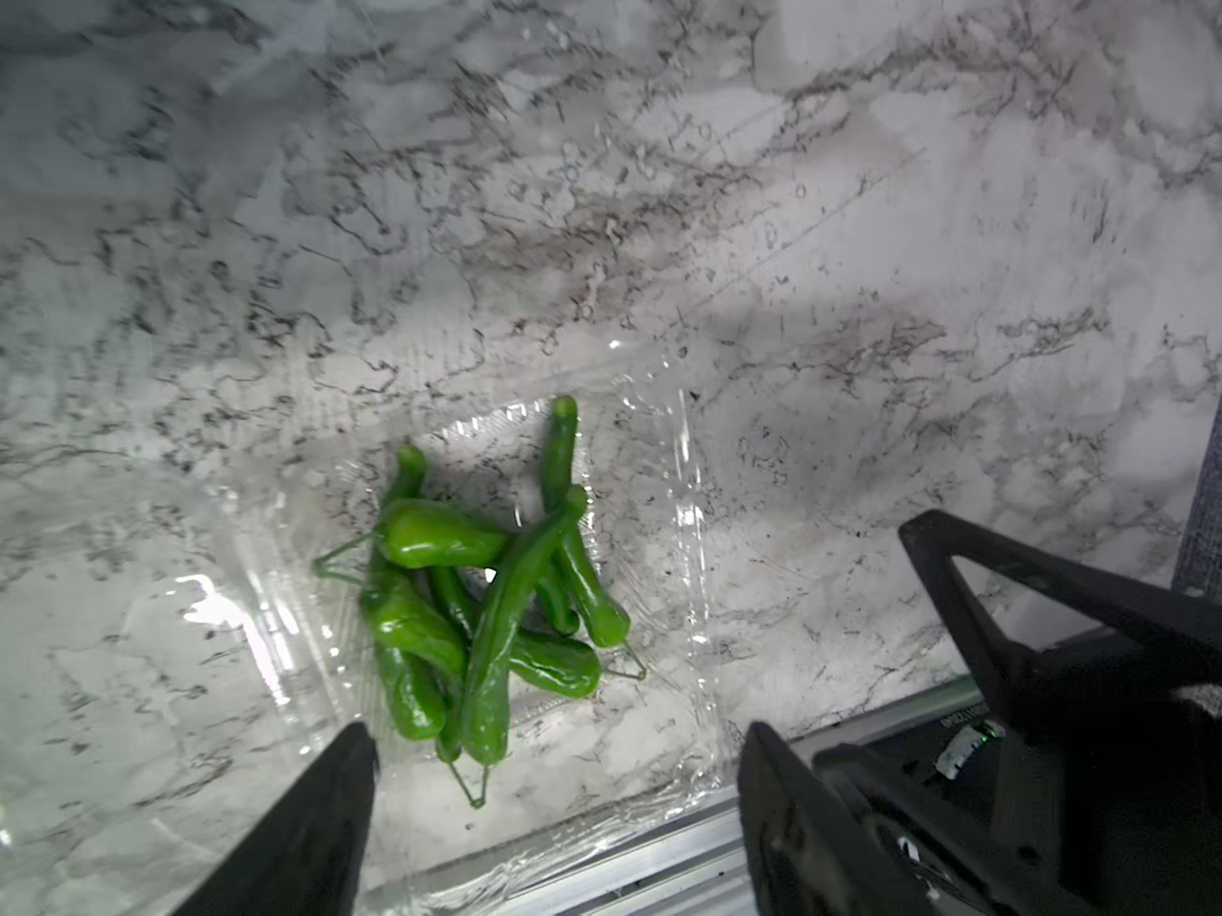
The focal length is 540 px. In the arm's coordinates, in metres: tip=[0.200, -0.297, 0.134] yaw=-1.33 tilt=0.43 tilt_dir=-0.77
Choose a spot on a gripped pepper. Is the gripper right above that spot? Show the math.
Gripped pepper: pixel (510, 594)
Going straight down, the gripper lands at: (444, 543)
Offset right in the image ≈ 0.021 m
Offset up in the image ≈ -0.020 m
Image right, in the arm's axes = (cos(yaw), sin(yaw)) = (cos(-1.33), sin(-1.33)) = (0.238, -0.971)
Image up, in the arm's axes = (-sin(yaw), cos(yaw)) = (0.971, 0.238)
Move = offset right × image right + offset up × image up = 0.021 × (0.238, -0.971) + (-0.020) × (0.971, 0.238) = (-0.014, -0.025) m
Target = tip + move = (0.200, -0.297) + (-0.014, -0.025) = (0.186, -0.322) m
Length of the move = √((-0.014)² + (-0.025)²) = 0.029 m
Lined up (within 0.02 m)? 0.029 ≥ 0.02, so no
